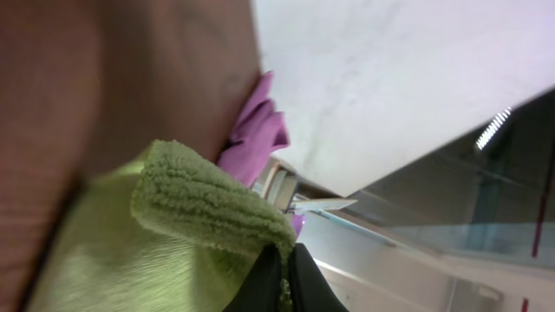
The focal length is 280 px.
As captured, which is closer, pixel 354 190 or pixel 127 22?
pixel 127 22

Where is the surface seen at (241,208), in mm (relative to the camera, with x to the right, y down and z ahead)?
(-13, 18, 97)

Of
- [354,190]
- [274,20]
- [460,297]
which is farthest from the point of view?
[460,297]

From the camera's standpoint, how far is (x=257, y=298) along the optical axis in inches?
2.36

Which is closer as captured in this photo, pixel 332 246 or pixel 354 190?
pixel 354 190

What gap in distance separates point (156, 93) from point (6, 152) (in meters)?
0.11

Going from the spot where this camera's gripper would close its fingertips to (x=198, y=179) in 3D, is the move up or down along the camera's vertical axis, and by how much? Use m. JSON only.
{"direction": "up", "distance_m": 0.026}

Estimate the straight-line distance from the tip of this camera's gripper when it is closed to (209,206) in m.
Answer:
0.03

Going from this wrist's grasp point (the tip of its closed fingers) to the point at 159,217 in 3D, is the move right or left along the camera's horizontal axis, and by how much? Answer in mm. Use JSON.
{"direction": "left", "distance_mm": 38}

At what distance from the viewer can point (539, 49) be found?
279 mm

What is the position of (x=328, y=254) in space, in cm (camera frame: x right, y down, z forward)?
(49.1, 98.2, 282.3)

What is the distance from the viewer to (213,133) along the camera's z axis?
0.37 m

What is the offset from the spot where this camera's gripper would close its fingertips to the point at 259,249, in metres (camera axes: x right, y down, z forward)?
(-0.006, -0.002, 0.001)

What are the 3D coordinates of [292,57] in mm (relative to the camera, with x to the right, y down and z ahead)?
(22, -159, 454)

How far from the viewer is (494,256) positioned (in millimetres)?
2239

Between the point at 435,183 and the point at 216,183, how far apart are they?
323.8 centimetres

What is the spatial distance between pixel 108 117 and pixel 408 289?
321.9 cm

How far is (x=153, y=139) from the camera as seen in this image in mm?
242

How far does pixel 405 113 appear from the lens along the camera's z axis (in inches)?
18.97

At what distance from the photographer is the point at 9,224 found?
5.72 inches

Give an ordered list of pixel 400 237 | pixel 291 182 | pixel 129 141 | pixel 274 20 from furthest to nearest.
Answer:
pixel 400 237, pixel 291 182, pixel 274 20, pixel 129 141

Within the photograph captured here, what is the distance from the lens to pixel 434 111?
1.443 ft

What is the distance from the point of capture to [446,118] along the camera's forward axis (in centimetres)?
44.4

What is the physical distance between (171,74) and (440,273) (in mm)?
3275

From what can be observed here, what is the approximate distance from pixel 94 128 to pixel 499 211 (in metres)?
3.18

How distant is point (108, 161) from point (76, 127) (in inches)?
1.68

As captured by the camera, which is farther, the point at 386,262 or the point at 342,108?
the point at 386,262
